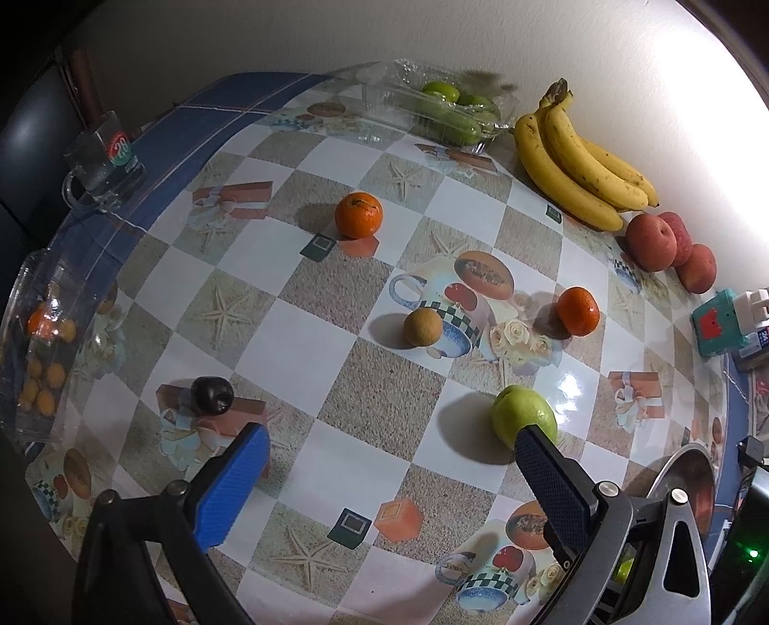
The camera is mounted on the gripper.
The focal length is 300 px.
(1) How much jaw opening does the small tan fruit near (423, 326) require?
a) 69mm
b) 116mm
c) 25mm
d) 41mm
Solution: c
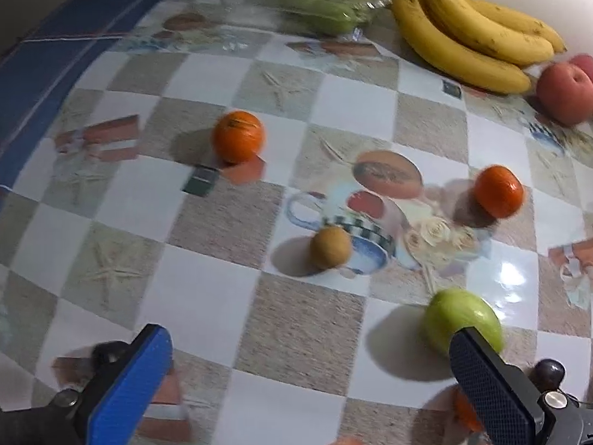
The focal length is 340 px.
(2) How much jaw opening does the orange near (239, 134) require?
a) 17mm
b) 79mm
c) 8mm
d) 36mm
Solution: d
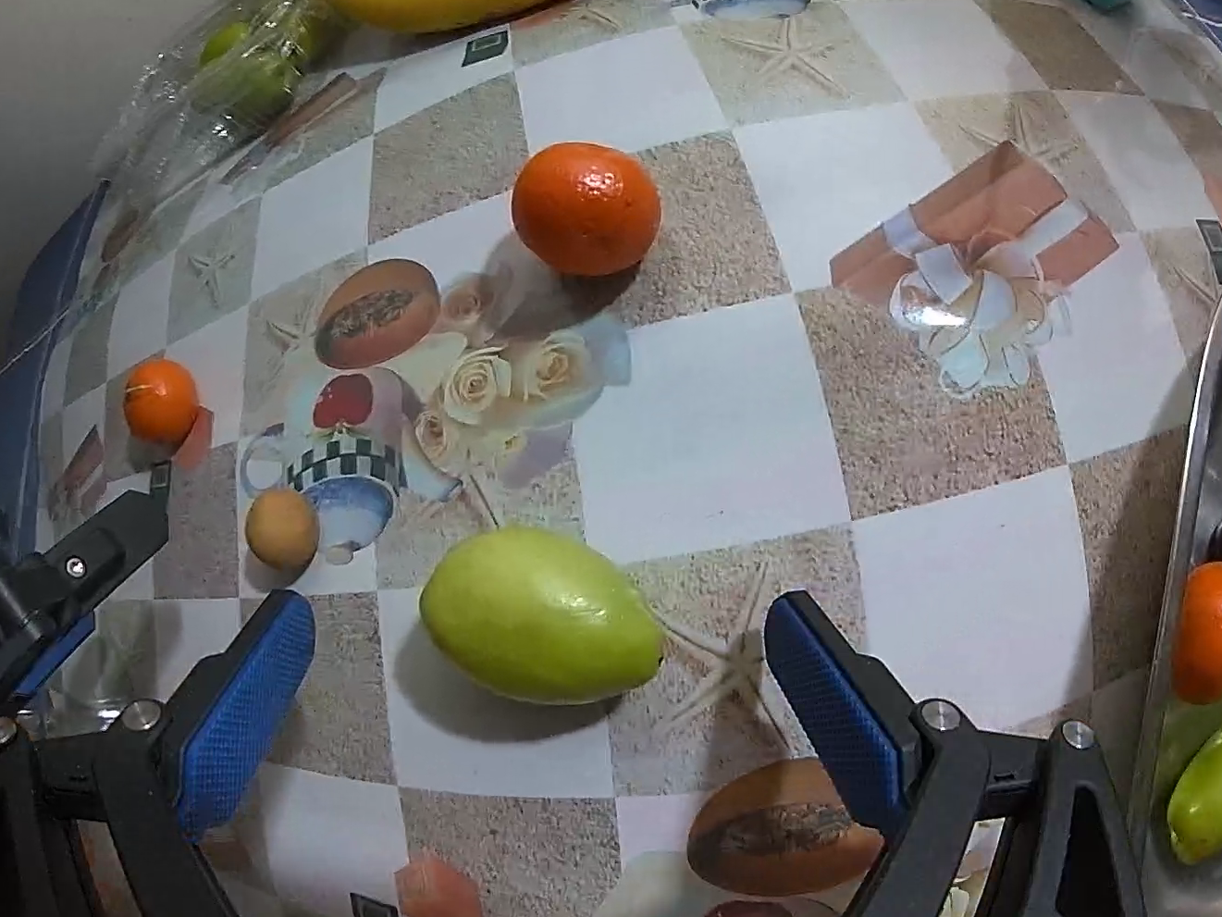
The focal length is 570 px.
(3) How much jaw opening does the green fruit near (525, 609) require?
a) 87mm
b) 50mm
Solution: b
